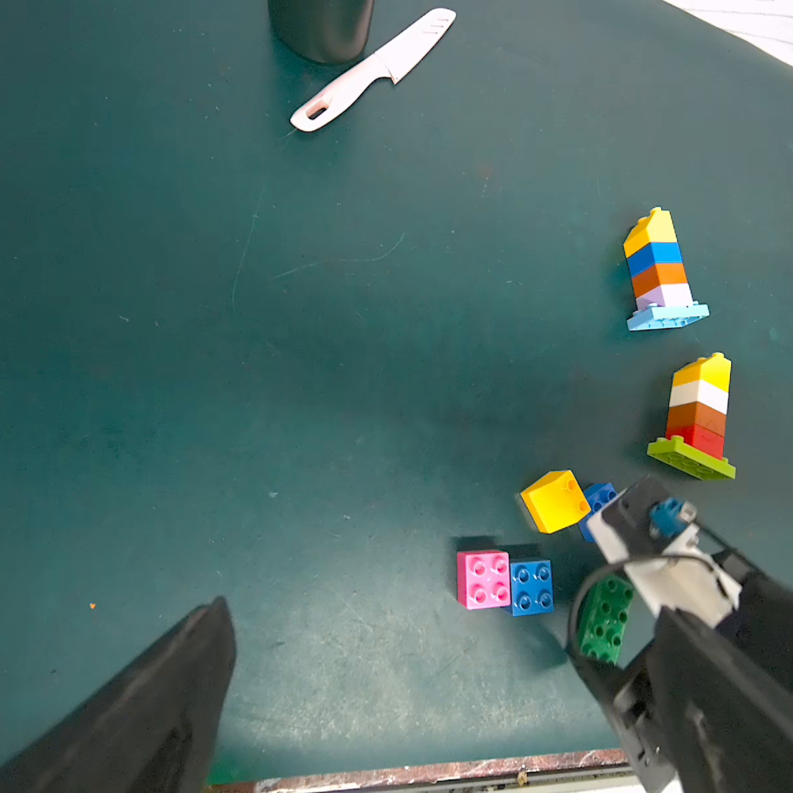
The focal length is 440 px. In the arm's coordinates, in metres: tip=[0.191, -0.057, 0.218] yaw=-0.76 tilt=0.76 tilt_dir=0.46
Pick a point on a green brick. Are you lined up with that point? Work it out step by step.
Green brick: at (606, 618)
Spot straight below the gripper: (345, 546)
Offset right in the picture: about 0.157 m
Offset up in the picture: about -0.041 m
Picture right, in the arm's axes = (cos(yaw), sin(yaw)) = (cos(-0.76), sin(-0.76)) = (0.725, -0.689)
Picture up, in the arm's axes = (-sin(yaw), cos(yaw)) = (0.689, 0.725)
Move = offset right * picture right + offset up * picture up = 0.157 * (0.725, -0.689) + (-0.041) * (0.689, 0.725) = (0.086, -0.138) m
Target = tip + move = (0.191, -0.057) + (0.086, -0.138) = (0.277, -0.195) m
Distance to move = sqrt(0.086^2 + (-0.138)^2) = 0.163 m
Lined up (within 0.02 m)? 0.163 >= 0.02, so no
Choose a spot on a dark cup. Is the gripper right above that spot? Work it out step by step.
Dark cup: at (320, 28)
Spot straight below the gripper: (345, 546)
Offset right in the picture: about -0.039 m
Offset up in the picture: about 0.344 m
Picture right, in the arm's axes = (cos(yaw), sin(yaw)) = (cos(-0.76), sin(-0.76)) = (0.725, -0.689)
Picture up, in the arm's axes = (-sin(yaw), cos(yaw)) = (0.689, 0.725)
Move = offset right * picture right + offset up * picture up = -0.039 * (0.725, -0.689) + 0.344 * (0.689, 0.725) = (0.209, 0.276) m
Target = tip + move = (0.191, -0.057) + (0.209, 0.276) = (0.400, 0.219) m
Distance to move = sqrt(0.209^2 + 0.276^2) = 0.346 m
Lined up (within 0.02 m)? 0.346 >= 0.02, so no
